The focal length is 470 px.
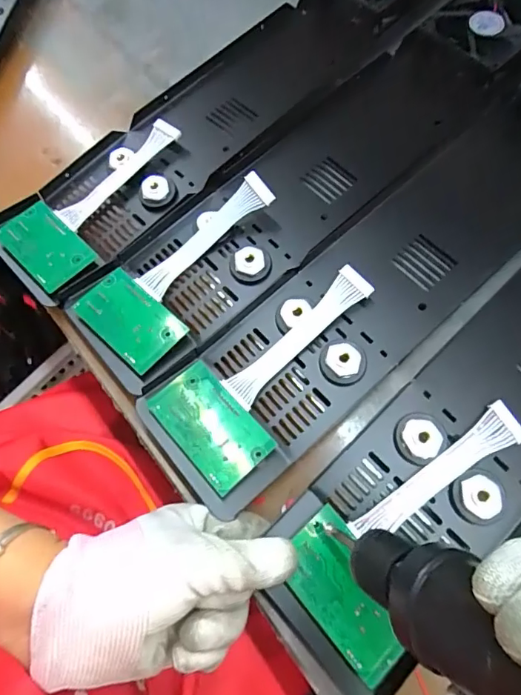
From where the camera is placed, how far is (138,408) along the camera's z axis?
308 mm

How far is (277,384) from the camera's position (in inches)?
12.55

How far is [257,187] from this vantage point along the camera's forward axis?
33.1cm

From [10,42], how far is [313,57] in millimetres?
322

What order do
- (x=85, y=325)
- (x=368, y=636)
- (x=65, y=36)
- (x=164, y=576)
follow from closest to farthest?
(x=164, y=576) < (x=368, y=636) < (x=85, y=325) < (x=65, y=36)

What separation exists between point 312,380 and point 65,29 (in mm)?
475

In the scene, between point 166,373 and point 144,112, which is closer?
point 166,373

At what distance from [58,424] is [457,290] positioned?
0.381 m

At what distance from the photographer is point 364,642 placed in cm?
25.4

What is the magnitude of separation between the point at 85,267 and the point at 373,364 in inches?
8.59

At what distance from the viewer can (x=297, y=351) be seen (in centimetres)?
31.8

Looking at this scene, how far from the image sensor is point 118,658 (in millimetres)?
228

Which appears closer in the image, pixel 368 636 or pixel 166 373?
pixel 368 636

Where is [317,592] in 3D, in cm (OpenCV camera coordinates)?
(3.0, 12.9, 26.3)

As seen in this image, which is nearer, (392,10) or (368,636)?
(368,636)

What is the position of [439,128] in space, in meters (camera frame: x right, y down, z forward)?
(0.144, -0.176, 0.369)

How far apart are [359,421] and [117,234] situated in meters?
0.233

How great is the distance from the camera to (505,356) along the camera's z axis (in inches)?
12.19

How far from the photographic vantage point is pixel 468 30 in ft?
1.224

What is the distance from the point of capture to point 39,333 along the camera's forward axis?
2.628 feet

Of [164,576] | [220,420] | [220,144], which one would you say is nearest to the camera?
[164,576]

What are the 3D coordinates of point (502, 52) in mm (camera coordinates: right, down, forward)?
(196, -239, 366)

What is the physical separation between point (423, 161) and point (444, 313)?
0.128m
